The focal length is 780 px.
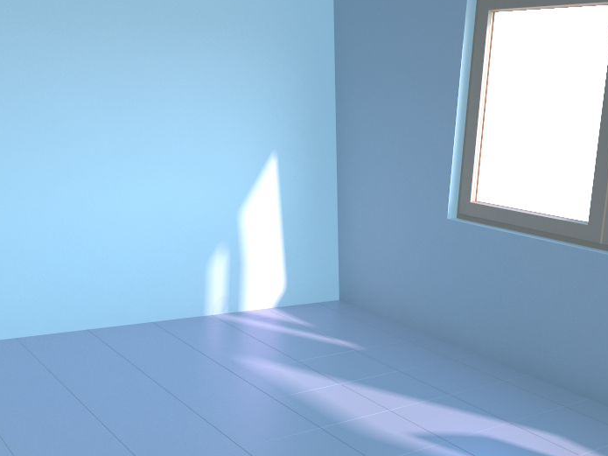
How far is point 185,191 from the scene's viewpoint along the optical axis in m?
4.56

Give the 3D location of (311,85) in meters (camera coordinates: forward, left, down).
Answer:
(5.08, -0.05, -0.93)

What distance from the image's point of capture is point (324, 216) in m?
5.19

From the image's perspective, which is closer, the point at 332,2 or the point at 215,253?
the point at 215,253

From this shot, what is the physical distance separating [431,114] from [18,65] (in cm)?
228

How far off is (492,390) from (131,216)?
2155 mm

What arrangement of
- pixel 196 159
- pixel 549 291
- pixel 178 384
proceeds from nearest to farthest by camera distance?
pixel 178 384 < pixel 549 291 < pixel 196 159

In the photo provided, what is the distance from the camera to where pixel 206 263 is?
4.68m

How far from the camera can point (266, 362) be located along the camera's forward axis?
13.1 feet

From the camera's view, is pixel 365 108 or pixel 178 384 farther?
pixel 365 108

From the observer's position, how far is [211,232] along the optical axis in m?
4.68

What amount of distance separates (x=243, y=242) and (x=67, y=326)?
117 cm

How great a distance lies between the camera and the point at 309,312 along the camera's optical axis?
195 inches

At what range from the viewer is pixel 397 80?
15.5ft

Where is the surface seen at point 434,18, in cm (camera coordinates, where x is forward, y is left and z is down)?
(444, -74, -119)

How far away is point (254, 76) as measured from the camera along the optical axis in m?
4.81

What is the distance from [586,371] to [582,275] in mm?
464

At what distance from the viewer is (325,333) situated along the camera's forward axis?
453 centimetres

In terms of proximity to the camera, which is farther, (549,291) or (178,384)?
(549,291)

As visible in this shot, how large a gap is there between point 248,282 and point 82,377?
1.46m

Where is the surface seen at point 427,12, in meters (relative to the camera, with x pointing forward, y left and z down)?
(4.48, -0.71, -1.24)

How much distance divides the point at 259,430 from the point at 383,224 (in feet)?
6.59

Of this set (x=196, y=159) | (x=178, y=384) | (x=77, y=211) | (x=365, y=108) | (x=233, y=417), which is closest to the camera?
(x=233, y=417)
